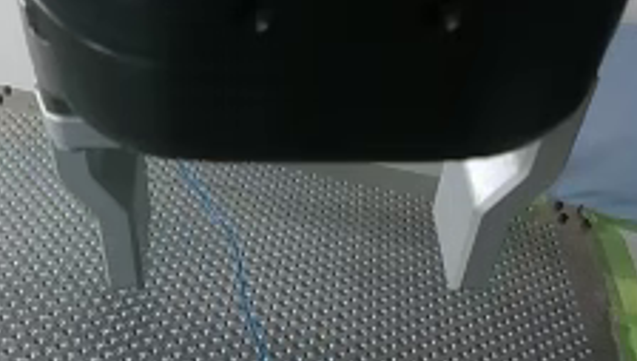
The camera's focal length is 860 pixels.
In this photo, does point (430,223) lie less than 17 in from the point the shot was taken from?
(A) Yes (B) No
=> (B) No
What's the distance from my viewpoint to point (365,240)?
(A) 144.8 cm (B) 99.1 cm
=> (B) 99.1 cm
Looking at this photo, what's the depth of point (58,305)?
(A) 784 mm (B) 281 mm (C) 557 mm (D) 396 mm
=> (A) 784 mm
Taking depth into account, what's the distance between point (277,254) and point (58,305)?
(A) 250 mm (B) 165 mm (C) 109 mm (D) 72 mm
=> (A) 250 mm
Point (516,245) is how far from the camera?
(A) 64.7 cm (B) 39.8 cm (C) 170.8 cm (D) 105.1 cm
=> (D) 105.1 cm
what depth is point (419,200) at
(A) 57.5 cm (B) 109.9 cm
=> (B) 109.9 cm
